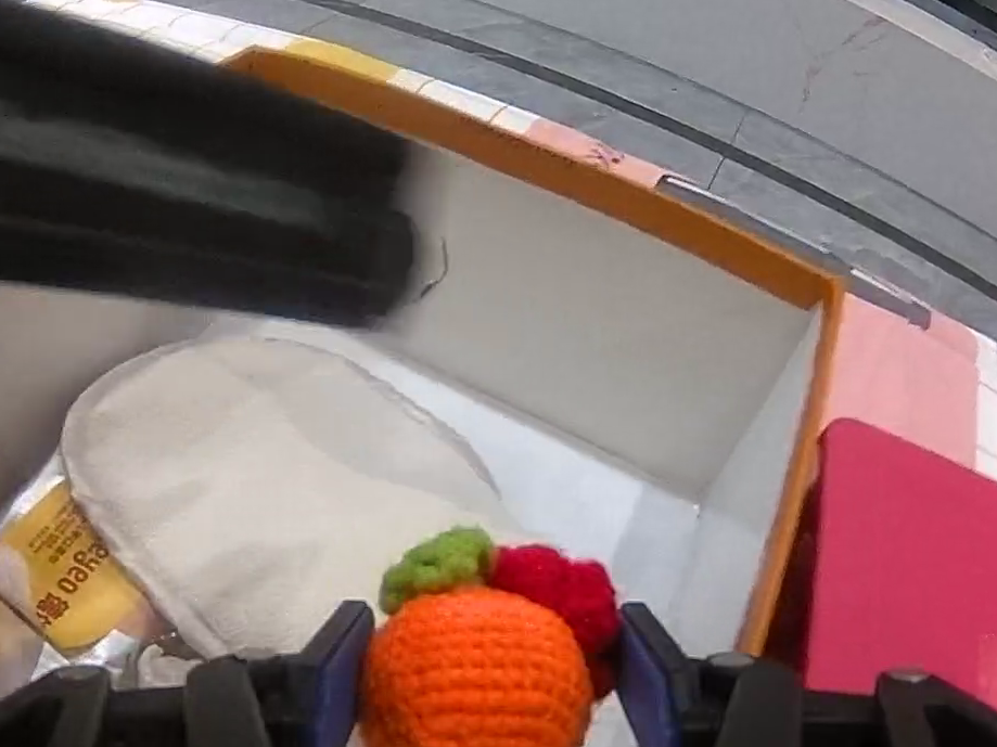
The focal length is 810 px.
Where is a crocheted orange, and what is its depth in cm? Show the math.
Pixel: (474, 680)
Endpoints: (361, 697), (591, 697)
Size in pixels = 591 − 361 = 230 px
Actual size ≈ 3.2 cm
Depth = focal length × actual size ÷ size in pixels = 810 × 3.2 ÷ 230 = 11.3 cm
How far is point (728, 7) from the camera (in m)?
1.31
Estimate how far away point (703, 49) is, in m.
1.39
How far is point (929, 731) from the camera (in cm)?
7.2
